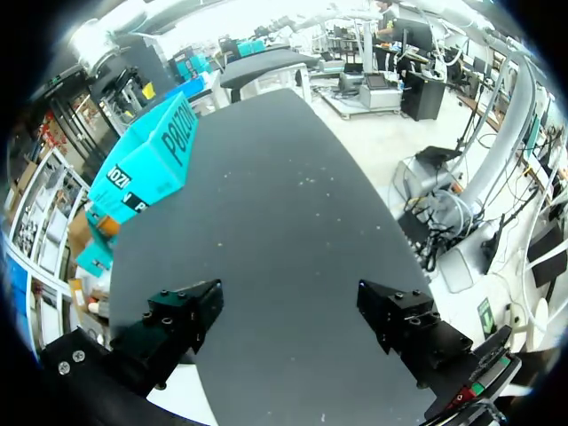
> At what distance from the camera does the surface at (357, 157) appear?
Estimated at 134.9 centimeters.
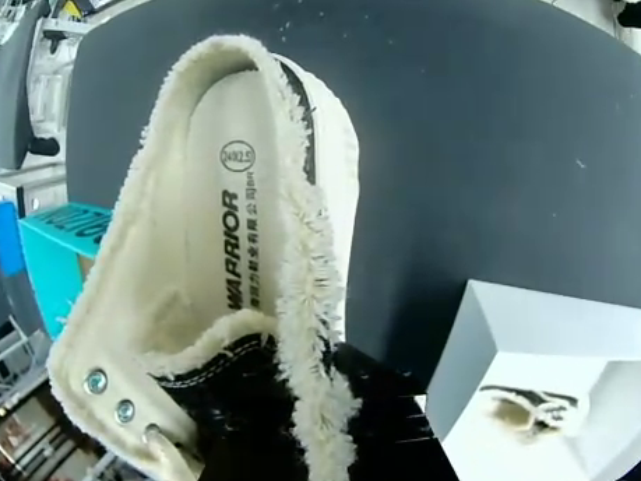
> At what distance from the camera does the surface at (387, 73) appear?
Estimated at 28.2 centimeters.
